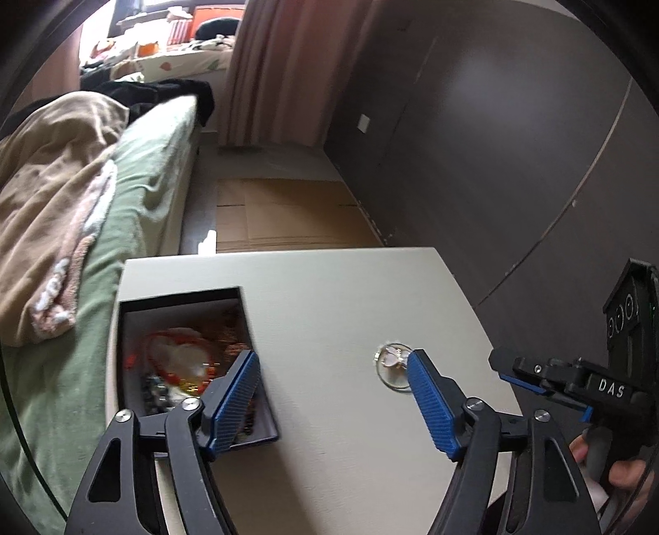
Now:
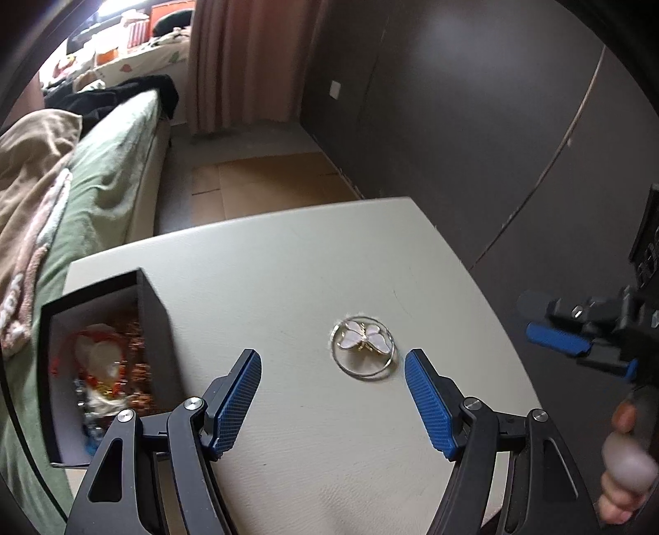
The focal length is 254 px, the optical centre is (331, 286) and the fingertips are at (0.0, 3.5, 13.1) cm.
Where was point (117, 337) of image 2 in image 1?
[203, 341]
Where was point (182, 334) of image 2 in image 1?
[256, 345]
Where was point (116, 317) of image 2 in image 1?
[204, 324]
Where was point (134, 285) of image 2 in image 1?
[230, 299]
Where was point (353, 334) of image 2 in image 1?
[392, 356]
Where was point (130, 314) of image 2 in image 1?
[220, 322]
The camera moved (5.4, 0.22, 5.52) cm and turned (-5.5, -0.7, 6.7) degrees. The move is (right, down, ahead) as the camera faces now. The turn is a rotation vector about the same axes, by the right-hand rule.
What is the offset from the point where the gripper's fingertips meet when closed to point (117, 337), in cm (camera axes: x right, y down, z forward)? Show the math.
In image 1: (203, 341)
Lens distortion: too large to triangulate
Depth by eye ≈ 12.4 cm
Right of the camera ≈ -14.5 cm
Down from the camera ≈ 3.5 cm
Offset = (right, down, depth) - fingertips = (-14.5, 3.5, 12.4) - (0.0, 3.5, 13.1) = (-14.5, 0.0, -0.7) cm
If I closed now, would that point be between the fingertips? no
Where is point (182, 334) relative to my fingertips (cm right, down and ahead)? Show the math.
In image 1: (256, 345)
Lens distortion: too large to triangulate
Depth by eye ≈ 16.8 cm
Right of the camera ≈ -11.4 cm
Down from the camera ≈ 3.7 cm
Offset = (right, down, depth) - fingertips = (-11.4, 3.7, 16.8) - (0.0, 3.5, 13.1) = (-11.4, 0.2, 3.7) cm
If I closed now, would that point be between the fingertips? no
